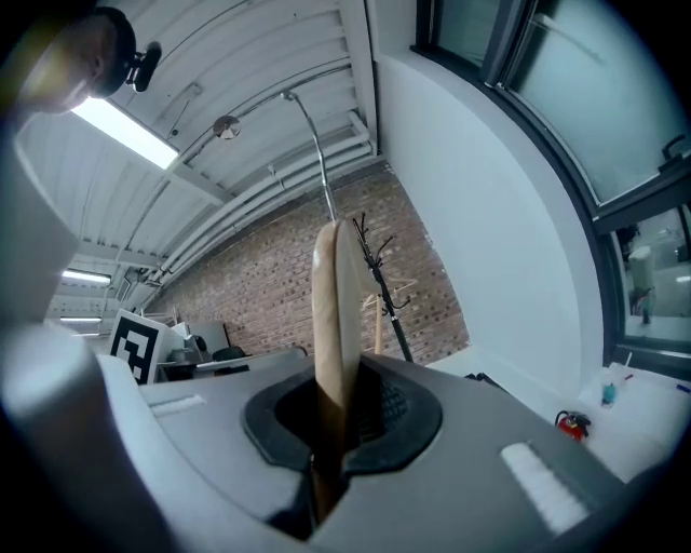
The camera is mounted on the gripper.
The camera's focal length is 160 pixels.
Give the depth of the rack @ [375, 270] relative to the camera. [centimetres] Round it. 108 centimetres
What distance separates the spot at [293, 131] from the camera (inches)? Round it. 48 inches
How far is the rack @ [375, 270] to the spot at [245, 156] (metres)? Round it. 1.66 metres
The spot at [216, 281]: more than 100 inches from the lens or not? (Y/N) N
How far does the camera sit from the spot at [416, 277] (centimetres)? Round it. 143 centimetres
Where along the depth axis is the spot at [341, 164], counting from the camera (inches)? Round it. 58 inches
